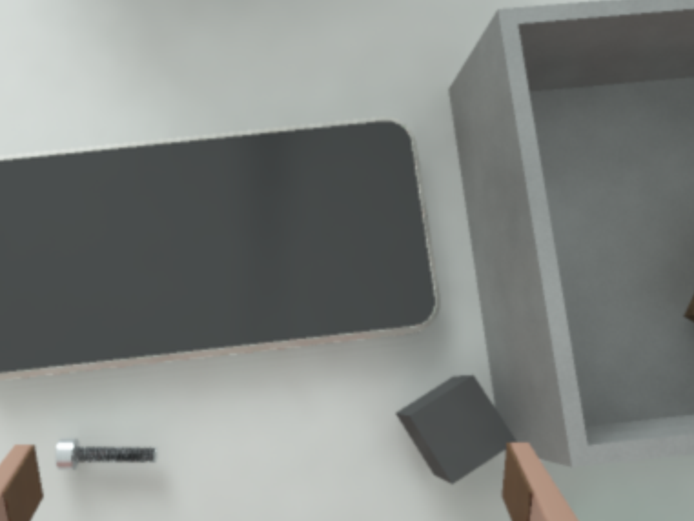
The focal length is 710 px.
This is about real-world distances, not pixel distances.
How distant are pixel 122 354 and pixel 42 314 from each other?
0.092 feet

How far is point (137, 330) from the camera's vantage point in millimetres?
213

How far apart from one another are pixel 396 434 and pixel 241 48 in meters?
0.139

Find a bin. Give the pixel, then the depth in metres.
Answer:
(645, 208), 0.245 metres

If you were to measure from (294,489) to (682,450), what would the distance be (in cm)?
10.7

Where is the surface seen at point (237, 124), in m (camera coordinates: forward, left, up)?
(0.237, 0.037, 0.046)

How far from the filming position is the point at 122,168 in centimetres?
22.1

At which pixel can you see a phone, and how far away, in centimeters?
(195, 248), 22.0 centimeters

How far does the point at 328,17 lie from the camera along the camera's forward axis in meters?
0.248

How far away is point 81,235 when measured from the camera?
8.51 inches

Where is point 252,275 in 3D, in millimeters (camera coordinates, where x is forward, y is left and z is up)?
(220, 30, -5)

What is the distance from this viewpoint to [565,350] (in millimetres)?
183

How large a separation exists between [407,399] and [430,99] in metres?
0.101

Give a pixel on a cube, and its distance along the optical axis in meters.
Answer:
[456,427], 0.205 meters

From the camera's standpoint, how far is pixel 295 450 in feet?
0.723

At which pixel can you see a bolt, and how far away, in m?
(99, 454), 0.206 m

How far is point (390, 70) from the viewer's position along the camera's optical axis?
24.7 centimetres

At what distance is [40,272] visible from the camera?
213 millimetres
